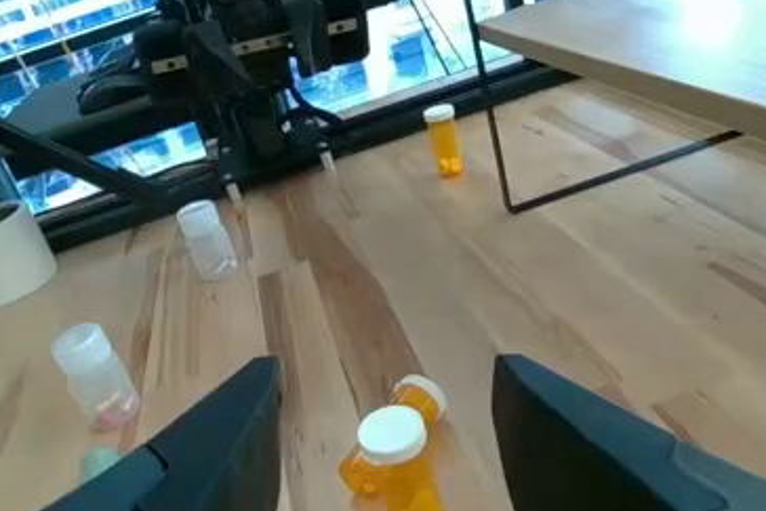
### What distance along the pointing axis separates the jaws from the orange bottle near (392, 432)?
That'd be 13.1 centimetres.

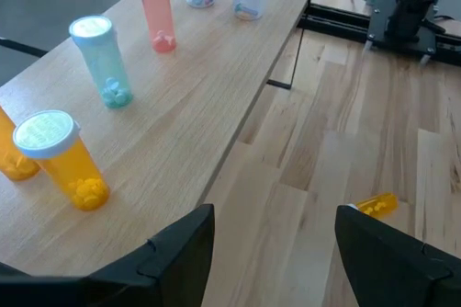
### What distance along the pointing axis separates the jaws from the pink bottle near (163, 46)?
That'd be 21.0 centimetres.

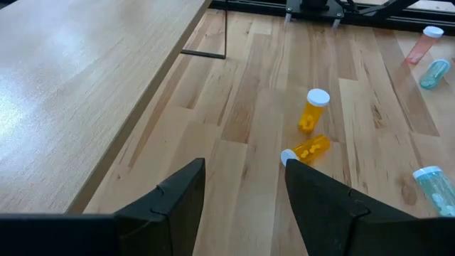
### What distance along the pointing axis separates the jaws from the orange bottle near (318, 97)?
That'd be 18.7 centimetres.

